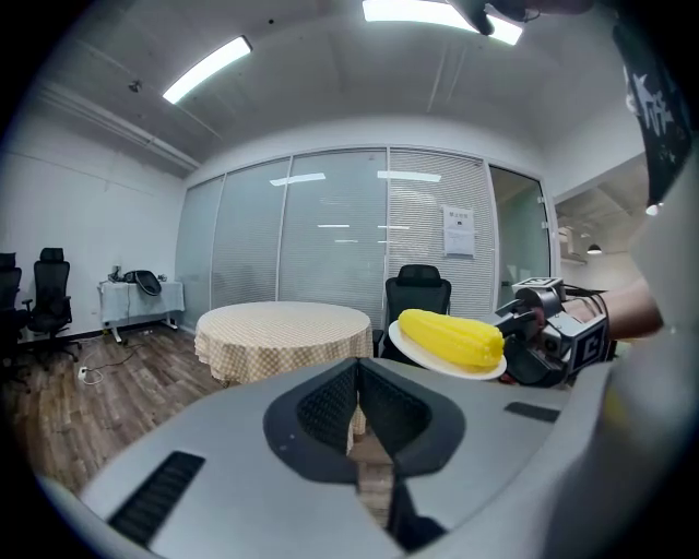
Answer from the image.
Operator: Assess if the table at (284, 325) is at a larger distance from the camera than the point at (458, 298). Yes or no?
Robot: no
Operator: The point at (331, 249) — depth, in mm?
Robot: 1534 mm
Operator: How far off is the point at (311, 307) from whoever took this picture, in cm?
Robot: 122.9 cm
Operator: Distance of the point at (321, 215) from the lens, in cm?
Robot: 154.8 cm
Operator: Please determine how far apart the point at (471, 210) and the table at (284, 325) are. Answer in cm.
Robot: 182.5 cm
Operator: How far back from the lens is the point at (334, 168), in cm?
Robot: 152.8 cm
